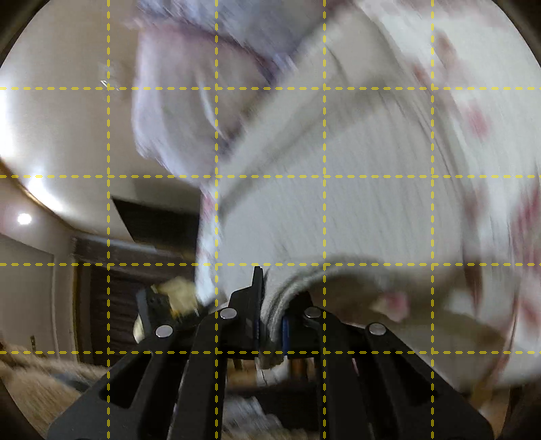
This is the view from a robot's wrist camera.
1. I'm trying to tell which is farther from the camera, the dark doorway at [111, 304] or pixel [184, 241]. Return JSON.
{"value": "dark doorway at [111, 304]"}
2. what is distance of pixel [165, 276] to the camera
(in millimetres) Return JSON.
{"value_mm": 2637}
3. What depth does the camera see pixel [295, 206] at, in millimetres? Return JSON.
{"value_mm": 214}
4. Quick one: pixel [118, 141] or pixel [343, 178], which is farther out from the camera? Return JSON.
{"value": "pixel [118, 141]"}
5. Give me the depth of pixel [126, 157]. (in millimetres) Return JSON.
{"value_mm": 807}
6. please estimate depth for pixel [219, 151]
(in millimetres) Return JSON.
{"value_mm": 552}
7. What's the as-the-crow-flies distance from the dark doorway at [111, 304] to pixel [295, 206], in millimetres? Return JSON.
{"value_mm": 3888}
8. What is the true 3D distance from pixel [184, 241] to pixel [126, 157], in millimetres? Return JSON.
{"value_mm": 779}
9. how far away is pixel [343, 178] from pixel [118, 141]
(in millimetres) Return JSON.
{"value_mm": 963}
